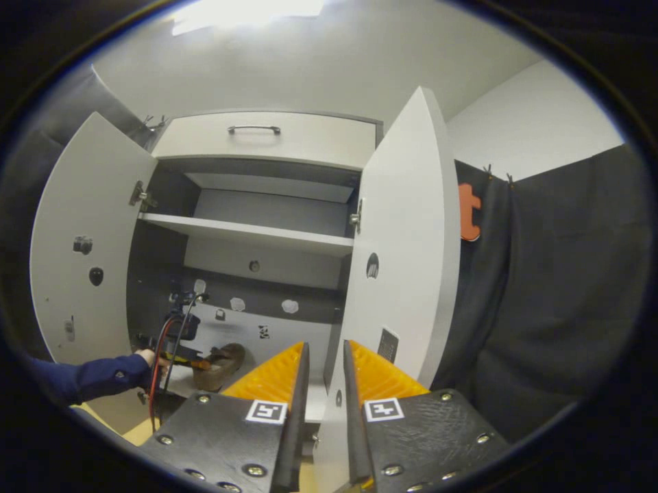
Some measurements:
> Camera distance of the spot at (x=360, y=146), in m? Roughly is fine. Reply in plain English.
Along the camera's viewing axis, the spot at (x=360, y=146) is 0.40 m out.
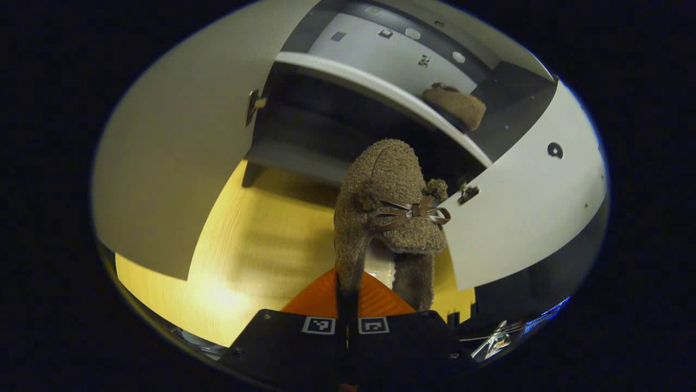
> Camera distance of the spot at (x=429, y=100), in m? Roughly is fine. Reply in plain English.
Along the camera's viewing axis, the spot at (x=429, y=100) is 0.31 m out.
